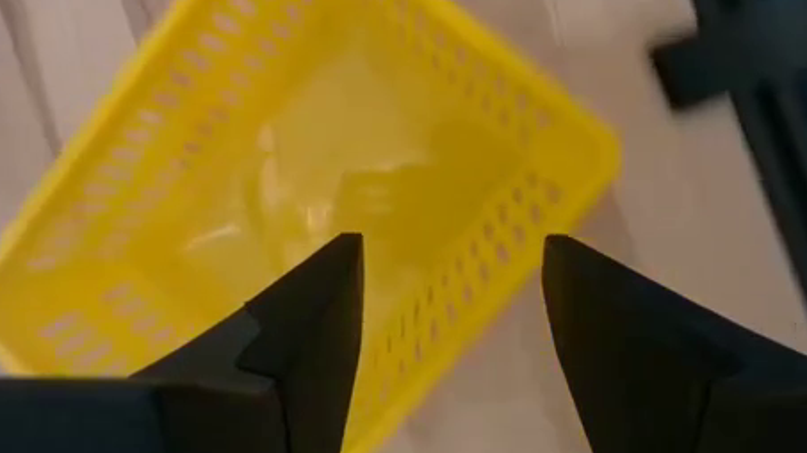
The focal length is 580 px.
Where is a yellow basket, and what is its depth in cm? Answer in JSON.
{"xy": [319, 111], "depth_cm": 20.3}
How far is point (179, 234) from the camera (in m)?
0.21
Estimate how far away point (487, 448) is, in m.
0.20
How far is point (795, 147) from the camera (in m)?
0.19
